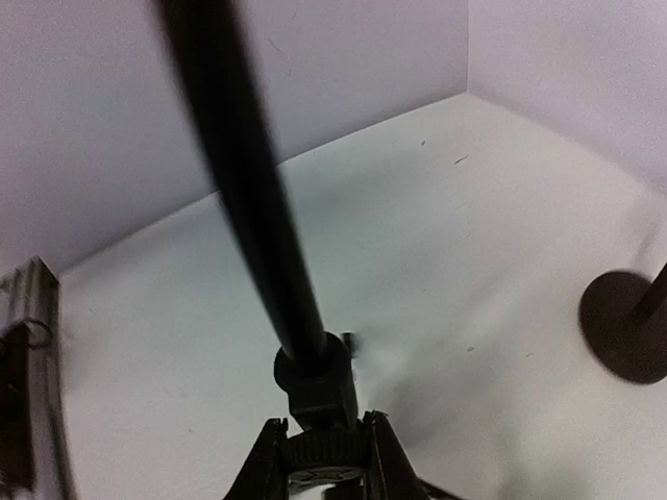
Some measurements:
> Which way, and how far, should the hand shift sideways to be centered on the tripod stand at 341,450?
4 mm right.
